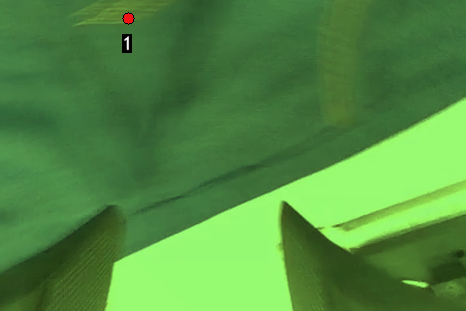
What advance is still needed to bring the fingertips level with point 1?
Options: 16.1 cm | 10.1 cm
10.1 cm
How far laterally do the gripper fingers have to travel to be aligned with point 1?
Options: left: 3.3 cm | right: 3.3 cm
left: 3.3 cm
